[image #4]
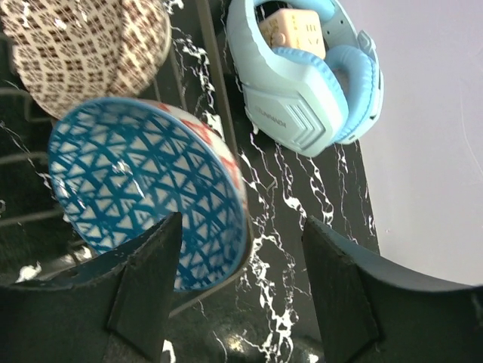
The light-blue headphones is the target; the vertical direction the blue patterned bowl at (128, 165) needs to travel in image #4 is up.
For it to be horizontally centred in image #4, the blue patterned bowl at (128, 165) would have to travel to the right.
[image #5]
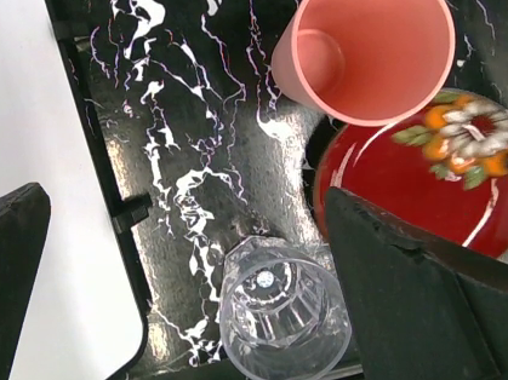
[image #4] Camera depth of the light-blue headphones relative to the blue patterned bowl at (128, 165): farther.
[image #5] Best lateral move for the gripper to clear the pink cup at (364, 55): left.
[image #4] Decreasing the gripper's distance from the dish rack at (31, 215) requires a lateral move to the left.
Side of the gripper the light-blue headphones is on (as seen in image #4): right
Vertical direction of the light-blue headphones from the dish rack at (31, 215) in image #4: up
